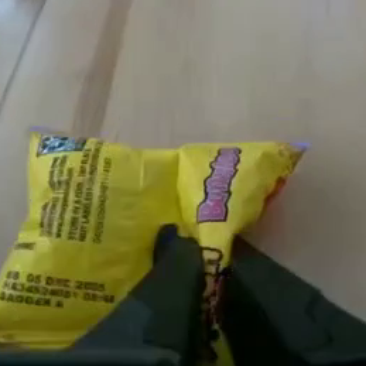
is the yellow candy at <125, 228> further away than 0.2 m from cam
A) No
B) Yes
A
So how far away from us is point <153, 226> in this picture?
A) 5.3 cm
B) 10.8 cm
B
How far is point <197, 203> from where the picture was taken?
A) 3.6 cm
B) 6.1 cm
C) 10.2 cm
C
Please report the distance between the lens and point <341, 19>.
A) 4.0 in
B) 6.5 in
B
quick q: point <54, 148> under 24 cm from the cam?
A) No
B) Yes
B
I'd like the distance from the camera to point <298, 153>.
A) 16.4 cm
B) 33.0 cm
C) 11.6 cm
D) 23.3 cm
C
